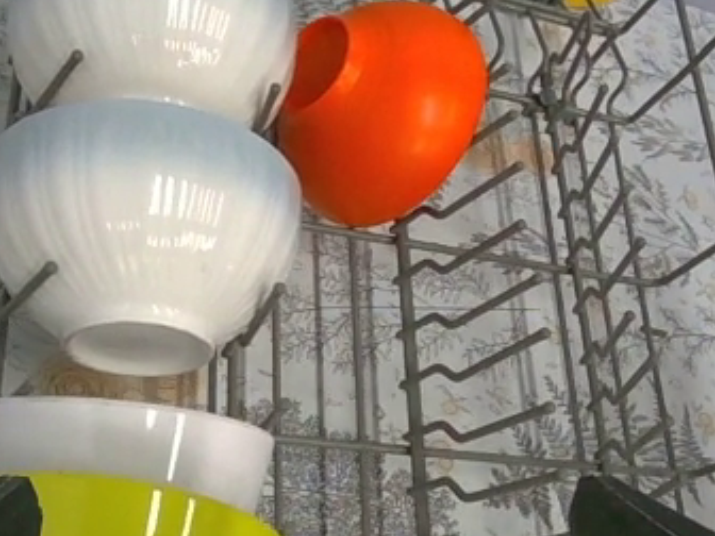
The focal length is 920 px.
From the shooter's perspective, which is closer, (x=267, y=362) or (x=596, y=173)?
(x=267, y=362)

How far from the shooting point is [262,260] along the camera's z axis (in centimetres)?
30.9

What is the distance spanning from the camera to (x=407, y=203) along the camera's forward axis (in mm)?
431

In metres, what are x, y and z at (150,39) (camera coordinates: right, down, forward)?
(-0.076, -0.082, 0.341)

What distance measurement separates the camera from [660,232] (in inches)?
23.53

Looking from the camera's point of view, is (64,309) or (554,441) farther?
(554,441)

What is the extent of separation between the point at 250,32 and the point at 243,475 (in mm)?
162

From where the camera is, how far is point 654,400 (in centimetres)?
53.1

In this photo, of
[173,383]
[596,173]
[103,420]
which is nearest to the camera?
[103,420]

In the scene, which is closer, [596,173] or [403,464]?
[403,464]

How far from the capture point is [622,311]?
55.3cm

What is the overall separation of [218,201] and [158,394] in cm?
13.7

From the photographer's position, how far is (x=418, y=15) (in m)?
0.421

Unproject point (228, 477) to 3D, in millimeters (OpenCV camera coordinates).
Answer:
(-42, 68, 289)

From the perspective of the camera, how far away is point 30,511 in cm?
13.9

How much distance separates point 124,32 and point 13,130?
61mm

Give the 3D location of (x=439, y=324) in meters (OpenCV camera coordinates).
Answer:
(0.043, 0.031, 0.493)

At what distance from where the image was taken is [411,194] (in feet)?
1.395

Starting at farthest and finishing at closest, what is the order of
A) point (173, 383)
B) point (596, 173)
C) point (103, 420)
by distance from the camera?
point (596, 173)
point (173, 383)
point (103, 420)

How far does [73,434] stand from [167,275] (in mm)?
61

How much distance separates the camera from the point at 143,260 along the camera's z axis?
300 millimetres

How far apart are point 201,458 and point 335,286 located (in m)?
0.201

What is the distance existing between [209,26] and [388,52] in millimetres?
93
